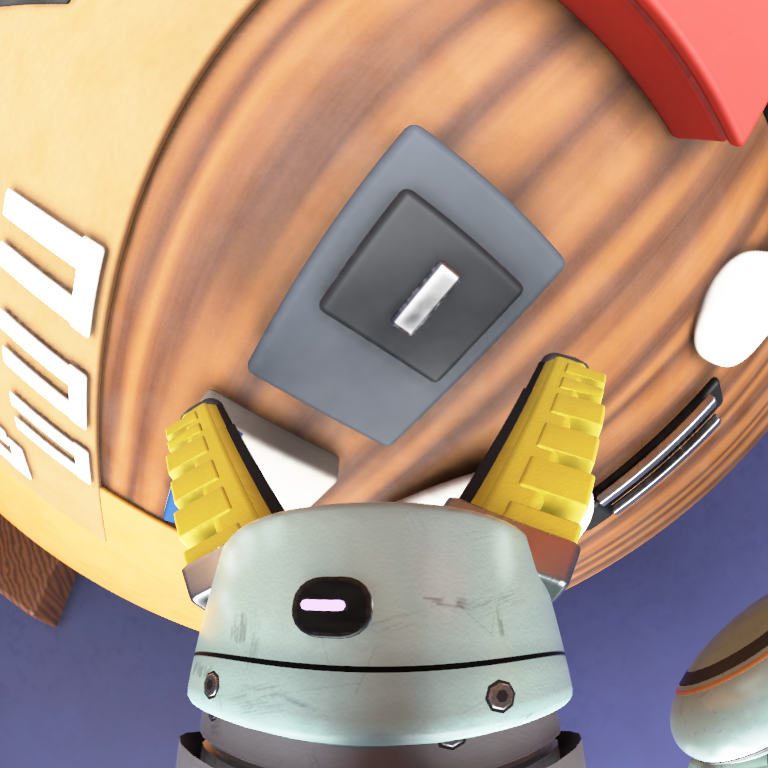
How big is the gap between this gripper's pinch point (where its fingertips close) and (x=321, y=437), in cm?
8.5

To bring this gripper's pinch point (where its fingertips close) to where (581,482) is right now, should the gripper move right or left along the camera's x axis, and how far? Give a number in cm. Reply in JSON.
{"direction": "right", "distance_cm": 4.3}

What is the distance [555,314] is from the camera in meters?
0.149

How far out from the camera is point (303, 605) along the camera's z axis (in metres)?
0.032

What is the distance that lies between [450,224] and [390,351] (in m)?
0.050

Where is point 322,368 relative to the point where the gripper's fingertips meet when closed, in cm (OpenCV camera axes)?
(-2.4, -1.6, 1.7)

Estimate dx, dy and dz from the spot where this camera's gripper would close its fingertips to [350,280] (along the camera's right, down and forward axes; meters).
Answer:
(-0.009, -0.044, -0.013)

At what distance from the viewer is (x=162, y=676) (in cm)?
72.8

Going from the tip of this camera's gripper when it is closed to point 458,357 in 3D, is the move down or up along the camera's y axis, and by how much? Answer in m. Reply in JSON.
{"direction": "up", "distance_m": 0.020}

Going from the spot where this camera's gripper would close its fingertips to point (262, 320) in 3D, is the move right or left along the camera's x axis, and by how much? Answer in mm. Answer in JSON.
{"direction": "left", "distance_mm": 57}

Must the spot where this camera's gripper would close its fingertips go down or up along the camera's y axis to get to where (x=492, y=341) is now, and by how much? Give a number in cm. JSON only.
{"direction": "up", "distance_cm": 2.7}

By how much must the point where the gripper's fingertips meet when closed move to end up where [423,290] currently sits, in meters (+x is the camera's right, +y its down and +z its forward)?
(0.014, -0.040, -0.014)

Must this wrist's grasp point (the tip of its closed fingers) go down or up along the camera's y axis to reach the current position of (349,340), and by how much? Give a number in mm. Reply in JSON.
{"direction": "up", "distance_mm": 27}

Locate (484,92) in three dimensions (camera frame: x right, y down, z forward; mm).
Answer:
(41, -118, 92)

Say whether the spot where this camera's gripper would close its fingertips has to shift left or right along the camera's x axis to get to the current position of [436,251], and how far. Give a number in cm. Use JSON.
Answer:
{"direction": "right", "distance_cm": 1.9}

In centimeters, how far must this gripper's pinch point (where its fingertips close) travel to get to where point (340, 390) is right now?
3.0

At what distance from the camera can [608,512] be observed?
0.229m

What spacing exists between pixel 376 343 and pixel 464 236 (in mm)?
49

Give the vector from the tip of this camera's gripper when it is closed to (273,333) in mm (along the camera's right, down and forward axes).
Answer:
(-42, -30, 7)

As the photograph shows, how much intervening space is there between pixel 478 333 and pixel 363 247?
51 mm
